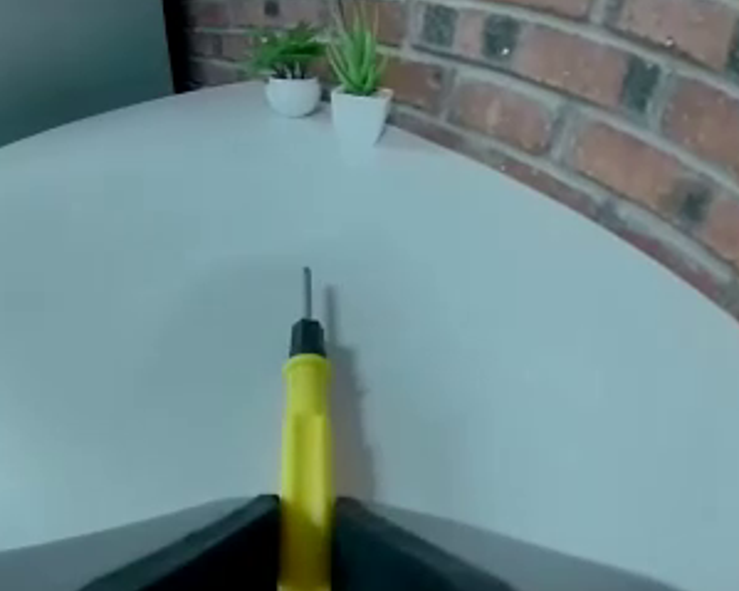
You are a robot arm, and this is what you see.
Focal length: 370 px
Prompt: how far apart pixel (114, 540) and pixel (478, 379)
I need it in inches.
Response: 6

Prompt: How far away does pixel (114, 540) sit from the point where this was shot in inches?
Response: 4

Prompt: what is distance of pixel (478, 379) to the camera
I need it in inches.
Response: 6

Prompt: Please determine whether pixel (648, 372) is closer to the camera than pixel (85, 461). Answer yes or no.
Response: No

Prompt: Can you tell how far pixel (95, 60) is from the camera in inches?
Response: 19

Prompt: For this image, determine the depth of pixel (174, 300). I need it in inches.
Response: 7

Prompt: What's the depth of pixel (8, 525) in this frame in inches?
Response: 3

